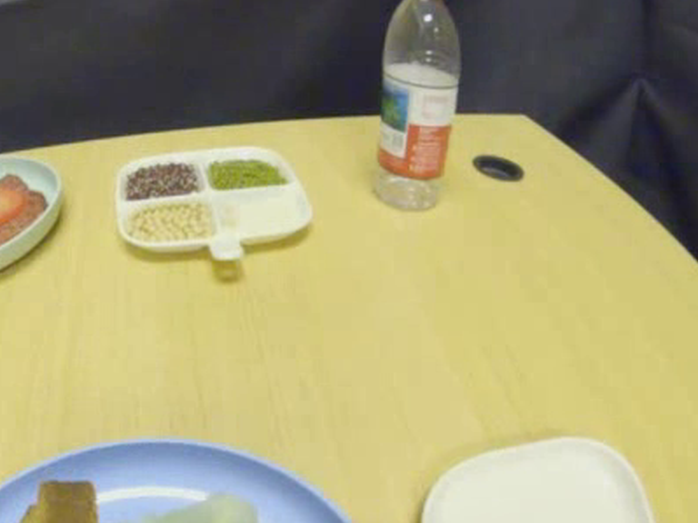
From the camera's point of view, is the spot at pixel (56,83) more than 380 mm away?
yes
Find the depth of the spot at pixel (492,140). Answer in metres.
0.684
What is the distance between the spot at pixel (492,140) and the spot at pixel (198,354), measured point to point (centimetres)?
50.6
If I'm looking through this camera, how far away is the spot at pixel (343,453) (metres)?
0.294
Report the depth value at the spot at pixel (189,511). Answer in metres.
0.225
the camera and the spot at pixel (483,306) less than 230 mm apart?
no
